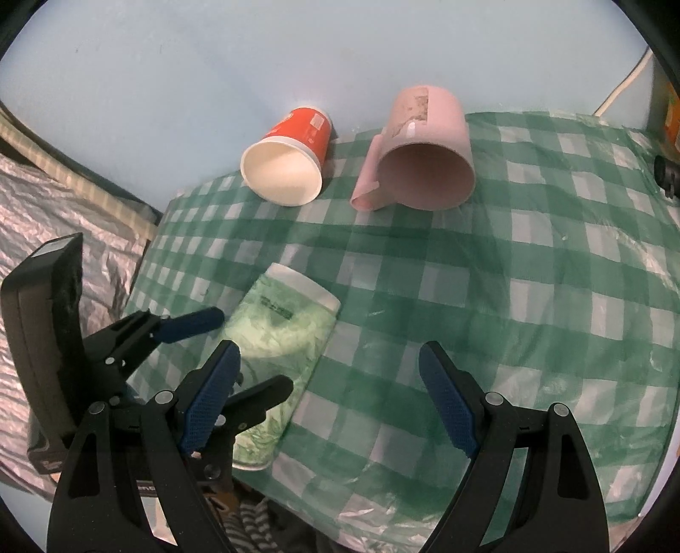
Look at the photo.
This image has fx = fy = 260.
| the point at x=317, y=59 camera range (millimeters) | 202 |
| camera depth of the point at x=349, y=438 (millimeters) | 160 |
| Euclidean distance the point at x=228, y=83 to the point at x=317, y=59 (millimeters) | 117 |
